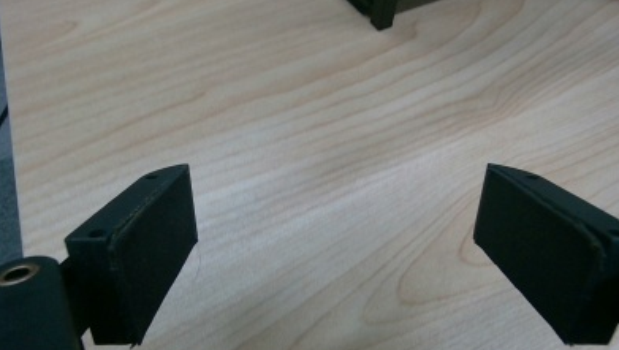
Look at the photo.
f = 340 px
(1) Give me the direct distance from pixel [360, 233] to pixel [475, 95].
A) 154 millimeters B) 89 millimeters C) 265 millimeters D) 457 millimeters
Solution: A
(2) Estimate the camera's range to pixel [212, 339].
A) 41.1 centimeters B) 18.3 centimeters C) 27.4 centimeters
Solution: B
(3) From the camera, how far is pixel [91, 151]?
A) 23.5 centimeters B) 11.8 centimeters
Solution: A
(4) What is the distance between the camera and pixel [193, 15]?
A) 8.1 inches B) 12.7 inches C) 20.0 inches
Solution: B
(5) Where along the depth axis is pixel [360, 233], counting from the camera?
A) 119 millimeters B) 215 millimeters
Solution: B
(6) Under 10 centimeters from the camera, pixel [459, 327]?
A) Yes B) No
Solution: B
